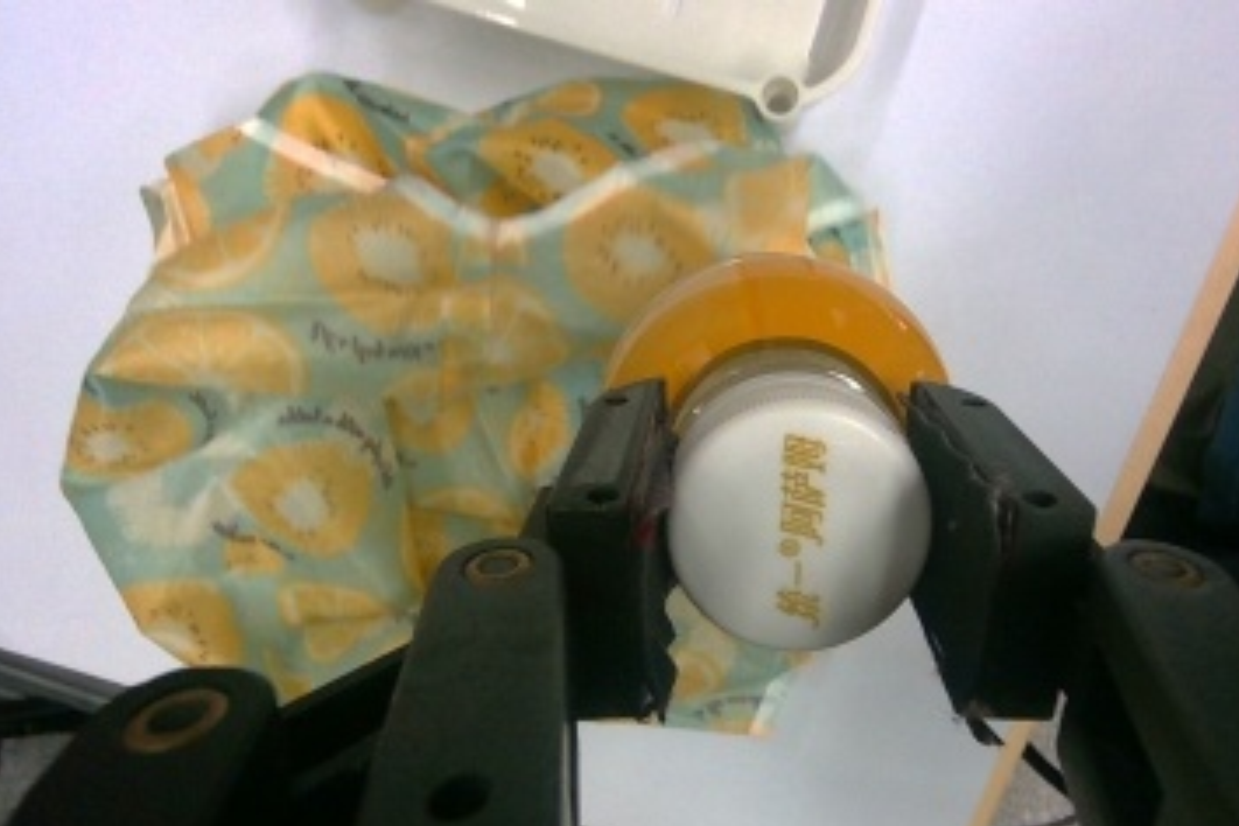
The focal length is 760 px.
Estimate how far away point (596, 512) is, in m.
0.076
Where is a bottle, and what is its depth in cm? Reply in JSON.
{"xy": [785, 351], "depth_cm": 11.5}
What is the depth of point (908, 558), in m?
0.090
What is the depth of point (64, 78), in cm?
30.6
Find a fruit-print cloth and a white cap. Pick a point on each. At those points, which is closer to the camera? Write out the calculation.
Fruit-print cloth: pixel (414, 253), depth ≈ 23.3 cm
White cap: pixel (803, 495), depth ≈ 8.8 cm
Depths: 8.8 < 23.3
Closer to the camera: white cap
